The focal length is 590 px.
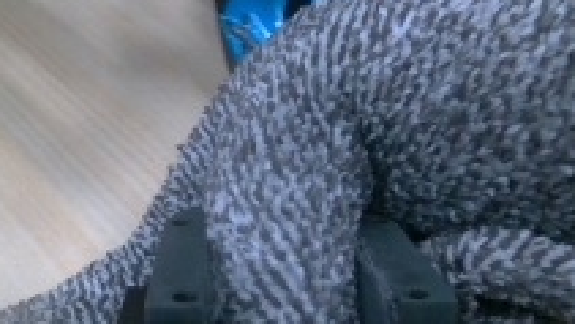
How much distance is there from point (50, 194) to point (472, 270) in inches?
3.97

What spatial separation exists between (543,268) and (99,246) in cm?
9.3

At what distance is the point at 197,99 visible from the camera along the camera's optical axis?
0.485ft

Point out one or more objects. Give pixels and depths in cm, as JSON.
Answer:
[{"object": "grey knitted terry cloth", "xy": [489, 126], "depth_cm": 8.3}]

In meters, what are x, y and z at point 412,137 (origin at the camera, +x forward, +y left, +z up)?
(0.084, -0.017, 0.003)

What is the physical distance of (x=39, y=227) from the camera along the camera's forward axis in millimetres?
137

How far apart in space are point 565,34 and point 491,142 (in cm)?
1.6

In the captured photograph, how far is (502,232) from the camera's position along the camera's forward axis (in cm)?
8.7

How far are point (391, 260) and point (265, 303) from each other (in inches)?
0.68

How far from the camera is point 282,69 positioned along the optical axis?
0.296 ft

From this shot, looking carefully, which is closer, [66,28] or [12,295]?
[12,295]

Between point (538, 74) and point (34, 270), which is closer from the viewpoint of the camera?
point (538, 74)

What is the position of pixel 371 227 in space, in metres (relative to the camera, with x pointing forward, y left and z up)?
(0.087, -0.012, -0.010)

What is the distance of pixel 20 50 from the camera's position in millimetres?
163

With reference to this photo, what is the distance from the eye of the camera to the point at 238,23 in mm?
125

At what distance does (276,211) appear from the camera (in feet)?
0.268

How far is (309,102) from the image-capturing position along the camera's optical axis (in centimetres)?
8.6
